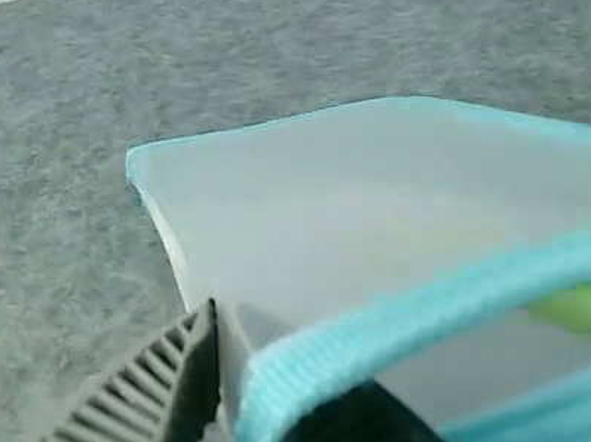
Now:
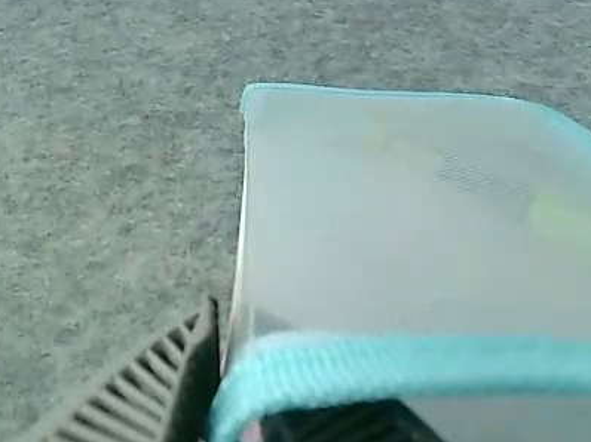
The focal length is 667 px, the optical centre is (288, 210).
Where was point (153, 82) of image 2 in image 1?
out of view
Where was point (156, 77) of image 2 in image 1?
out of view
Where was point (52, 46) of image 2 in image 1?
out of view
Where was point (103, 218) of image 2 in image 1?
out of view
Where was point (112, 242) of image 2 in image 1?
out of view
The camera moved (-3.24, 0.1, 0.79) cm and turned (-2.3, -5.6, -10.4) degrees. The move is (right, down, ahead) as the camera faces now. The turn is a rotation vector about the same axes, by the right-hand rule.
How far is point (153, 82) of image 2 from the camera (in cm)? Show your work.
Same point in image 1: out of view, so can't triangulate
Estimated depth ~ 29.4 cm
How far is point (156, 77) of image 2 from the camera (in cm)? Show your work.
Same point in image 1: out of view, so can't triangulate
Estimated depth ~ 29.6 cm
